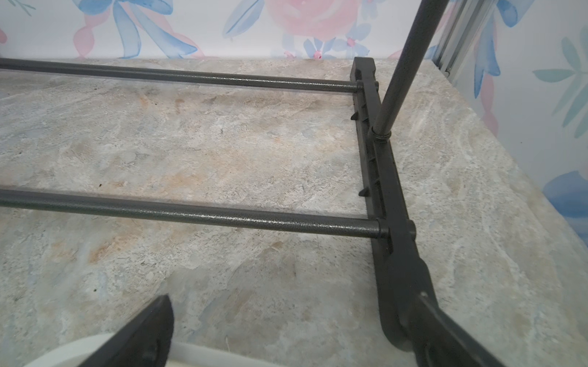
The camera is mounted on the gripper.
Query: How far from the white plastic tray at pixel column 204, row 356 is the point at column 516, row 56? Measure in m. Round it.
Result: 0.43 m
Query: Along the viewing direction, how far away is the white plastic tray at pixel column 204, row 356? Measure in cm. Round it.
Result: 10 cm
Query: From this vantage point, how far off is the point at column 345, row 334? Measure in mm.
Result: 156 mm
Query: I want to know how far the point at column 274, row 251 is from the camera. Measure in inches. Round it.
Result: 8 in
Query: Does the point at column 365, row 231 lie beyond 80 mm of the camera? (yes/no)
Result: yes
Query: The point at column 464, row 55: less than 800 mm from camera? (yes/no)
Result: yes
